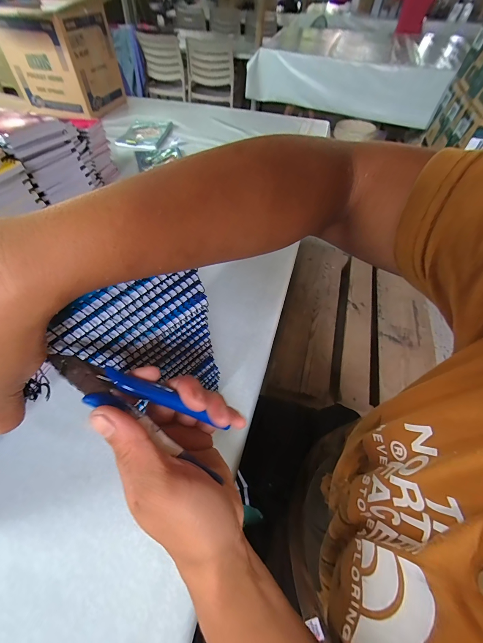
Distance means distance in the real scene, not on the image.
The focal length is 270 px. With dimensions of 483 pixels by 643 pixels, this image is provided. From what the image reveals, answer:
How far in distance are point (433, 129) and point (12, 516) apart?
2.982 metres

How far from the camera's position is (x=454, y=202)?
0.159 metres

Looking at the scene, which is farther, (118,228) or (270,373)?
(270,373)

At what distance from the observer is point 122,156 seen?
3.253 feet

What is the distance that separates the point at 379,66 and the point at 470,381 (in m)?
2.824

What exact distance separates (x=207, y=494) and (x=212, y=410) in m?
0.048

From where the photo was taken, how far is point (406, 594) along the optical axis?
0.170 meters

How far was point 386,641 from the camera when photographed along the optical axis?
170 mm

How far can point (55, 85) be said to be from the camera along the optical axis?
1033 mm

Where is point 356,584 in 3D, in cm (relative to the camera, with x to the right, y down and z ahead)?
(9.1, 21.4, 20.8)

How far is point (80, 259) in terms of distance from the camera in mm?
104

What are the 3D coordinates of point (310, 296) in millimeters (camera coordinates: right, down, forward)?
(351, -117, 1397)

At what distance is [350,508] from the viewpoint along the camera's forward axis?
0.237 meters

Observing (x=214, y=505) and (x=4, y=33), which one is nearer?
(x=214, y=505)

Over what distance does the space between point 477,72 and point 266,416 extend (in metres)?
2.318

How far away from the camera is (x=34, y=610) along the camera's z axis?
0.251 metres

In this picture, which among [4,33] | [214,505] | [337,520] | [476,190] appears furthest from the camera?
[4,33]

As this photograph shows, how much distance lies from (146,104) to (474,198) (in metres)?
1.511

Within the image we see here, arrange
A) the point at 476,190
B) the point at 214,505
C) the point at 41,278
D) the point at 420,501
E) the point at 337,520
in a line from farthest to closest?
the point at 337,520 → the point at 420,501 → the point at 476,190 → the point at 214,505 → the point at 41,278

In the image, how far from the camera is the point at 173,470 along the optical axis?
135mm

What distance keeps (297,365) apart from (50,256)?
3.806ft

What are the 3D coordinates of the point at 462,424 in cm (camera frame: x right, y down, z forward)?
(15.1, 7.2, 18.6)

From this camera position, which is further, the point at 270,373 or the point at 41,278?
the point at 270,373
